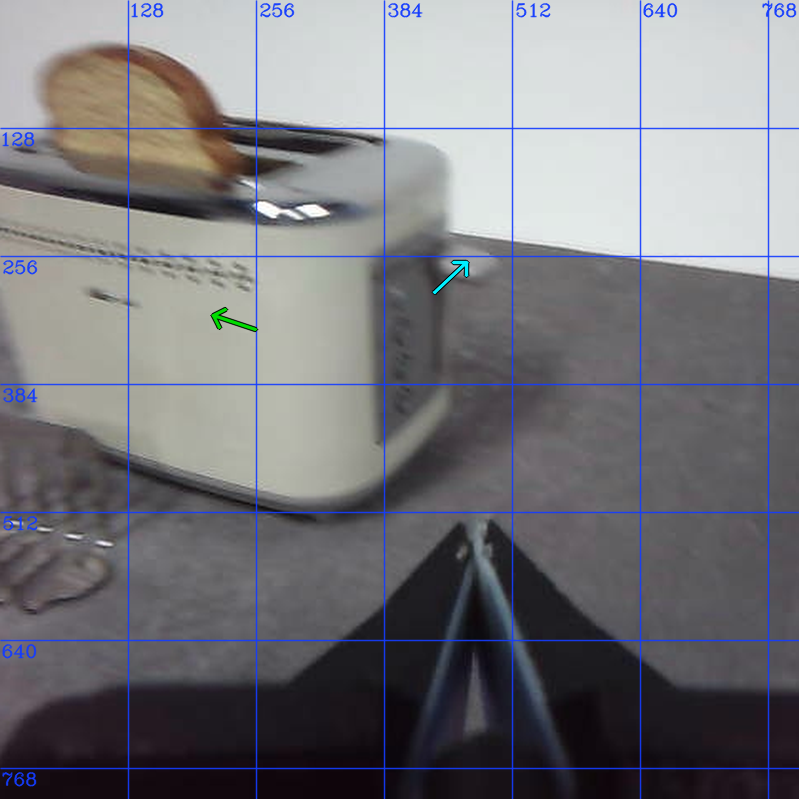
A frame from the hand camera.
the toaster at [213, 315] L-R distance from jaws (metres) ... 0.123 left
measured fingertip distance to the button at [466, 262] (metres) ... 0.290
